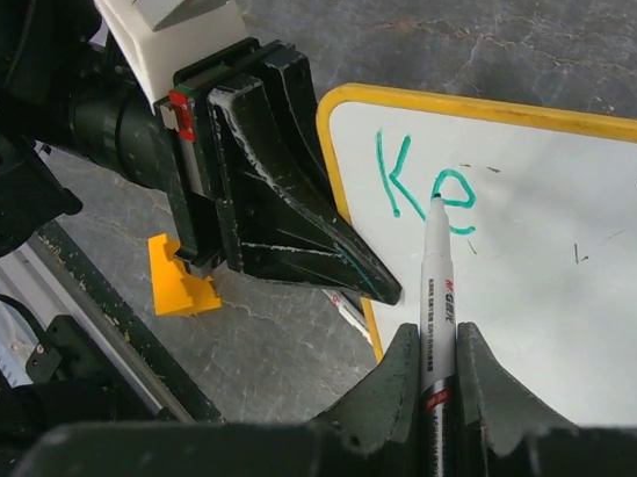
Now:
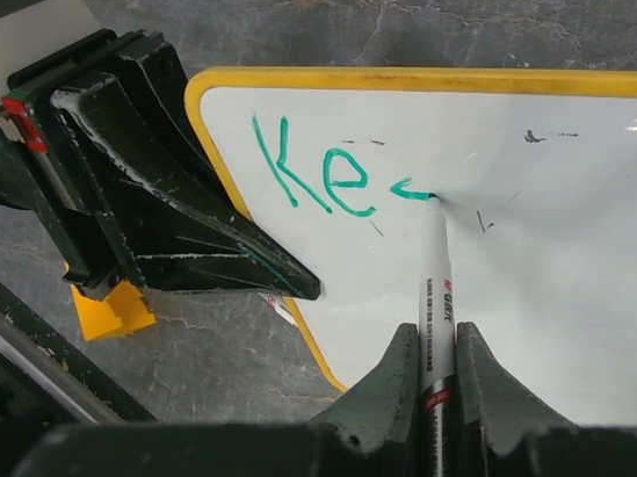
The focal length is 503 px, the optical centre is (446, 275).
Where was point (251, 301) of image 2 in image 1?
[314, 298]
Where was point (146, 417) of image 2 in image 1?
[196, 395]
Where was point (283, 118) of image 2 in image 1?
[407, 137]
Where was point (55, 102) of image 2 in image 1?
[211, 99]
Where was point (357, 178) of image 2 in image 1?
[465, 198]
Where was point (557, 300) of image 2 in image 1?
[634, 336]
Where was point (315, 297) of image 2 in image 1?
[394, 303]
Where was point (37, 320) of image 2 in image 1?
[109, 290]
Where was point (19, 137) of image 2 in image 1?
[175, 126]
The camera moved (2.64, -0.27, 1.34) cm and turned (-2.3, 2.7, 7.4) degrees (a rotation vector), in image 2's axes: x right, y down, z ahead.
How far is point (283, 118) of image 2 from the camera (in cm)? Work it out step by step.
Same point in image 1: (407, 137)
Lens distortion: small
Without the rotation = (407, 137) rotated by (2.3, -2.7, -7.4) degrees = (363, 122)
Parallax in x = 363 − 283 = 80 px
Pixels from centre = 363 − 446 = -83 px
Depth = (focal length × move right − pixels from centre × move ahead) ÷ parallax = (503 × 2.64 − (-83) × 1.34) ÷ 80 = (1327.92 − (-111.22)) ÷ 80 = 1439.14 ÷ 80 = 18.0 cm
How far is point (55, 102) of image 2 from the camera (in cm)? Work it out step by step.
Same point in image 1: (211, 99)
Lens distortion: small
Without the rotation = (211, 99) rotated by (2.3, -2.7, -7.4) degrees = (155, 106)
Parallax in x = 155 − 55 = 100 px
Pixels from centre = 155 − 446 = -291 px
Depth = (focal length × move right − pixels from centre × move ahead) ÷ parallax = (503 × 2.64 − (-291) × 1.34) ÷ 100 = (1327.92 − (-389.94)) ÷ 100 = 1717.86 ÷ 100 = 17.2 cm
